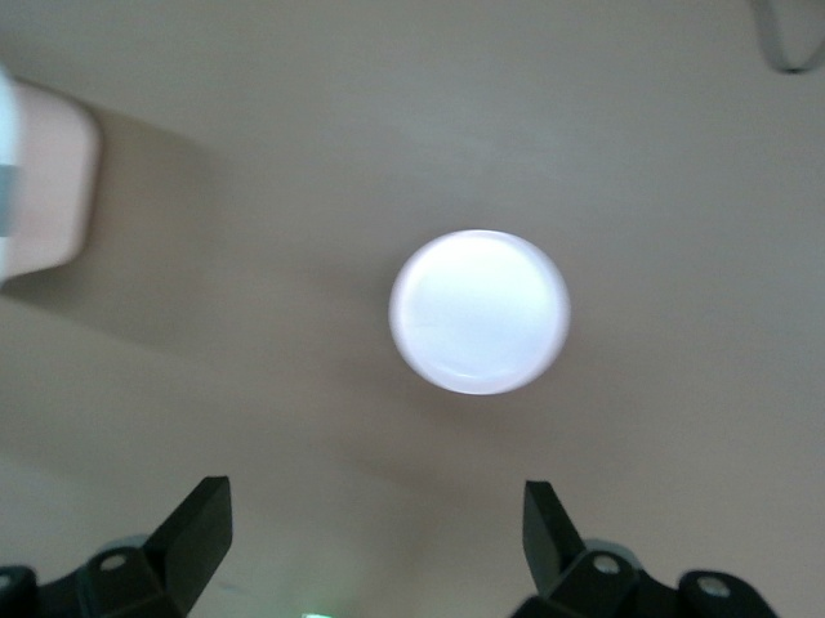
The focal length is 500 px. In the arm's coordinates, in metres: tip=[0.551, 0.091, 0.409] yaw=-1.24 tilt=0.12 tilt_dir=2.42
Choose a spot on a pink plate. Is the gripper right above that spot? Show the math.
Pink plate: at (481, 312)
Spot straight below the gripper: (441, 300)
Error right in the picture: about 0.044 m
Error up in the picture: about -0.013 m
Picture right, in the arm's axes = (cos(yaw), sin(yaw)) = (cos(-1.24), sin(-1.24)) = (0.325, -0.946)
Picture up, in the arm's axes = (-sin(yaw), cos(yaw)) = (0.946, 0.325)
Move = error right * picture right + error up * picture up = 0.044 * (0.325, -0.946) + (-0.013) * (0.946, 0.325) = (0.002, -0.046) m
Target = tip + move = (0.551, 0.091) + (0.002, -0.046) = (0.553, 0.045) m
Distance to move = sqrt(0.002^2 + (-0.046)^2) = 0.046 m
Lined up (within 0.02 m)? 0.046 >= 0.02, so no
